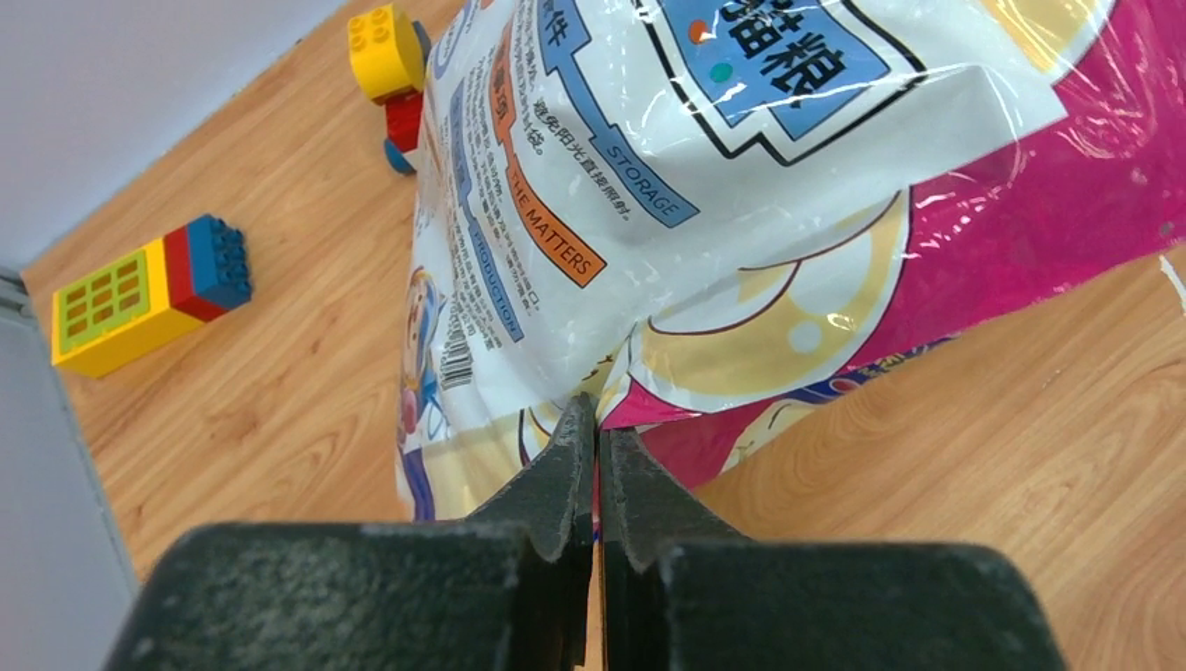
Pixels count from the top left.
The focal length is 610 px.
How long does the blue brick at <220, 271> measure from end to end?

0.067 meters.

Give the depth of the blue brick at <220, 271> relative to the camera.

0.421 meters.

